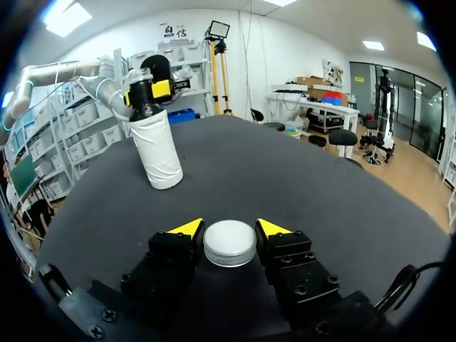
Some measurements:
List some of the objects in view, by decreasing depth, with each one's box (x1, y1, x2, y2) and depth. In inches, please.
1. white desk: [266, 93, 359, 157]; 102.8 in
2. black stool: [308, 135, 327, 148]; 70.1 in
3. blue plastic bin: [168, 108, 196, 125]; 68.8 in
4. black stool: [251, 108, 286, 132]; 60.5 in
5. white storage bin: [102, 125, 124, 146]; 56.9 in
6. white storage bin: [182, 44, 202, 61]; 56.6 in
7. white storage bin: [157, 47, 180, 64]; 53.8 in
8. white storage bin: [130, 51, 155, 69]; 46.0 in
9. black stool: [328, 129, 363, 170]; 38.9 in

